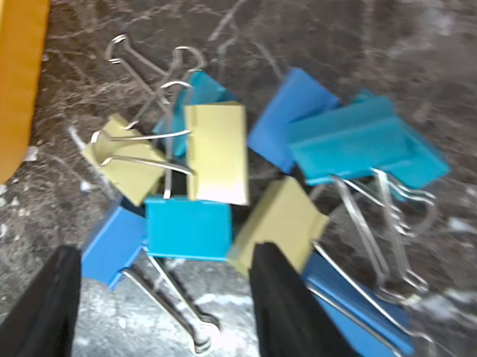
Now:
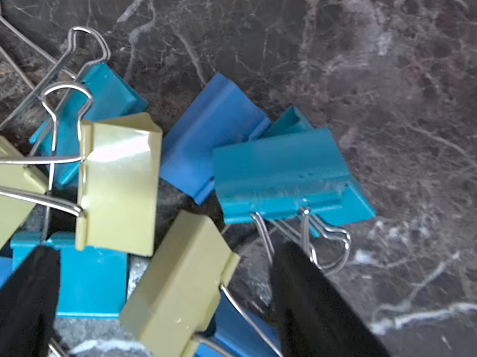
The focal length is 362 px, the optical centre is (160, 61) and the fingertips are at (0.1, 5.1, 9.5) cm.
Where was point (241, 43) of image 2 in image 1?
[309, 43]
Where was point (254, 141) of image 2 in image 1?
[324, 113]
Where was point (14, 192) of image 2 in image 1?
[145, 160]
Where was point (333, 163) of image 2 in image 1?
[390, 121]
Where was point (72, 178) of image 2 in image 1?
[183, 151]
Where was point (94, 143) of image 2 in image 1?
[196, 119]
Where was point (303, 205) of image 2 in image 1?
[374, 164]
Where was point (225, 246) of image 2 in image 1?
[311, 206]
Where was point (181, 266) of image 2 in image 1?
[269, 213]
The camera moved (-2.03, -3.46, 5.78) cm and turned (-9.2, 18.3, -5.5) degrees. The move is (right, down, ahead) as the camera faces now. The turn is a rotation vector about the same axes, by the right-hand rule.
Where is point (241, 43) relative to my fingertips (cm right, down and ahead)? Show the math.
In image 1: (309, 43)
Lens distortion: small
With the camera's turn undone = (309, 43) rotated by (9.2, -18.3, 5.5) degrees = (191, -5)
Disparity in x = 191 - 241 = -50 px
Pixels from centre = 191 - 160 = 31 px
Depth = (focal length * move right - pixels from centre * move ahead) / disparity = (362 * (-2.03) - 31 * 5.78) / (-50) = (-734.86 - 179.18) / (-50) = -914.04 / (-50) = 18.3 cm
Right of the camera = (x - centre x) * depth / focal length = (241 - 160) * 18.3 / 362 = 4.1 cm
Down from the camera = (y - centre y) * depth / focal length = (43 - 61) * 18.3 / 362 = -0.9 cm
Offset = (right, down, depth) - fingertips = (4.1, -0.9, 18.3) - (0.1, 5.1, 9.5) = (4.0, -6.0, 8.8) cm
Between the fingers? no
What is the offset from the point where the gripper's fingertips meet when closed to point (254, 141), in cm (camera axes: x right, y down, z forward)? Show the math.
In image 1: (324, 113)
Lens distortion: small
With the camera's turn undone = (324, 113) rotated by (9.2, -18.3, 5.5) degrees = (195, 61)
Disparity in y = 61 - 141 = -80 px
Pixels from centre = 61 - 61 = 0 px
Depth = (focal length * move down - pixels from centre * move ahead) / disparity = (362 * (-3.46) - 0 * 5.78) / (-80) = (-1252.52 - 0) / (-80) = -1252.52 / (-80) = 15.7 cm
Right of the camera ~ 4.1 cm
Down from the camera ~ 3.2 cm
Offset = (right, down, depth) - fingertips = (4.1, 3.2, 15.7) - (0.1, 5.1, 9.5) = (4.0, -1.9, 6.2) cm
Between the fingers? no
